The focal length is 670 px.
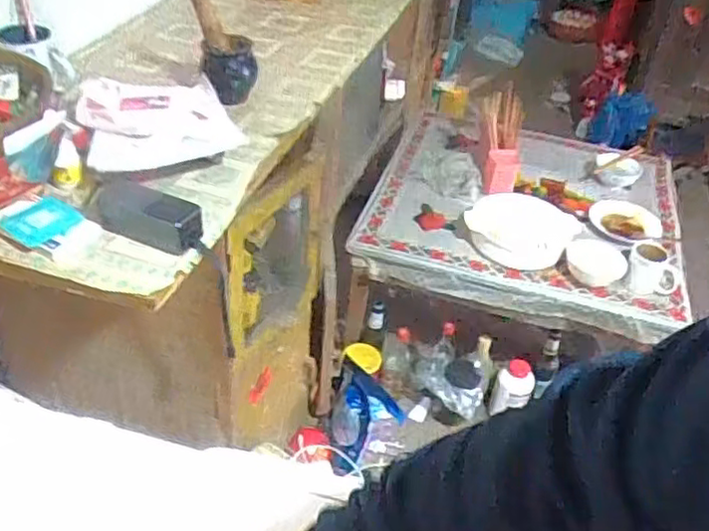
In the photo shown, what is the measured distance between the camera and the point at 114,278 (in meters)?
0.79

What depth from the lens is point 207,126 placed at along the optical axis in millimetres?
1033

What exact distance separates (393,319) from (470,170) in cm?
46.9

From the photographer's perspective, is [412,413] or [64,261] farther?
[412,413]

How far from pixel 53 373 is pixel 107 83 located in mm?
538

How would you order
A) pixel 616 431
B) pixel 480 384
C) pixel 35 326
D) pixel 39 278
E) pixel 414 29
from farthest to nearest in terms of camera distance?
pixel 414 29, pixel 480 384, pixel 35 326, pixel 39 278, pixel 616 431

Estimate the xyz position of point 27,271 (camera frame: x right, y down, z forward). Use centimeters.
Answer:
(-39.3, 0.8, 80.3)

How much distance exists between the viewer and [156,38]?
4.457ft

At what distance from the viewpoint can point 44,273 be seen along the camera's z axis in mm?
797

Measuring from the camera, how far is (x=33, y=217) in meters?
0.85

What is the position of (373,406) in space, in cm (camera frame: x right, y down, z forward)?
(4.7, 33.6, 159.3)

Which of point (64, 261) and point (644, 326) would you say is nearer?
point (64, 261)

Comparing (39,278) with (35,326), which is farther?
(35,326)

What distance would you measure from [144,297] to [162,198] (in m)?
0.13

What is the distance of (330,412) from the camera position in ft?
5.30

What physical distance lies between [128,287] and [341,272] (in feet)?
2.69

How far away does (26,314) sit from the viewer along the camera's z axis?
1129mm

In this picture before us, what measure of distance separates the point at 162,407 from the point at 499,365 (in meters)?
0.98

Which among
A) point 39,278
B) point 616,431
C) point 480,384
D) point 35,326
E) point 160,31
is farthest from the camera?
point 480,384

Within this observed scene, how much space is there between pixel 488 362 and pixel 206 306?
0.98 metres

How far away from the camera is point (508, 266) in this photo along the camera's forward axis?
5.154ft

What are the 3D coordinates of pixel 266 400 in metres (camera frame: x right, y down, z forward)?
(-0.179, 0.274, 1.357)

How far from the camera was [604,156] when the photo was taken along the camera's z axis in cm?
198.2
